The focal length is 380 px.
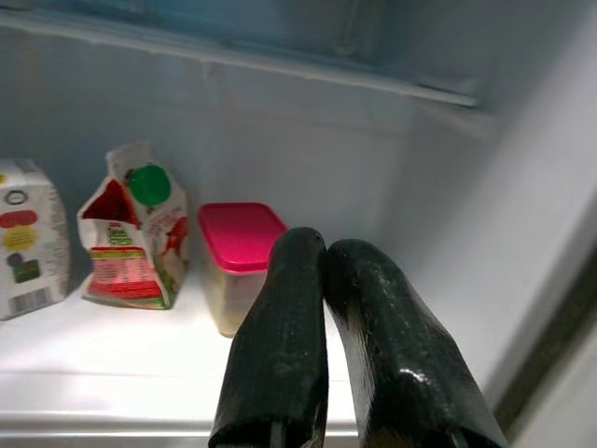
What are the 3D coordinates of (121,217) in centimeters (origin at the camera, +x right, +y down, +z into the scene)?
(-12.3, -0.3, 26.2)

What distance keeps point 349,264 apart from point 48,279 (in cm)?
26.7

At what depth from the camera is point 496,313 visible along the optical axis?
229mm

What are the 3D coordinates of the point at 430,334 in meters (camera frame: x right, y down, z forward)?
(0.022, 0.019, 0.063)

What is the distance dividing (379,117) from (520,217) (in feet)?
0.521

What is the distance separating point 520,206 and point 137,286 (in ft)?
0.857

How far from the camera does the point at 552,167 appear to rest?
201 millimetres

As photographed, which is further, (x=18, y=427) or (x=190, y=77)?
(x=190, y=77)

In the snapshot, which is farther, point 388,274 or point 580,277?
point 580,277

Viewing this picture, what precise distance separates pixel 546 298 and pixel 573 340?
0.075 feet

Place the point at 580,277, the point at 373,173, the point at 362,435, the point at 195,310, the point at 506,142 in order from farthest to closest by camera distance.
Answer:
the point at 373,173 → the point at 195,310 → the point at 506,142 → the point at 580,277 → the point at 362,435

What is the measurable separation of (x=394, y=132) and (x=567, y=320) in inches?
8.12

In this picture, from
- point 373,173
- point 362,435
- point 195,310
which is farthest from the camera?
point 373,173

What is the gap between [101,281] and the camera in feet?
0.896

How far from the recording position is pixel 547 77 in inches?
8.24

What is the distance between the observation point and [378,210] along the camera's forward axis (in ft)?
1.251

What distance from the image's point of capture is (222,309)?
0.263 meters

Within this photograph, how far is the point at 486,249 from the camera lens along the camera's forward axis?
0.794 feet

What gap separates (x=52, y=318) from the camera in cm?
26.1

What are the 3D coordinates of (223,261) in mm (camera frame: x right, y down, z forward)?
(-50, 27, 249)

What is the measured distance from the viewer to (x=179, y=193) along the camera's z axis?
0.295 metres

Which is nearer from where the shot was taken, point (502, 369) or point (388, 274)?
point (388, 274)

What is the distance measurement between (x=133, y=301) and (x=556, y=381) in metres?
0.273
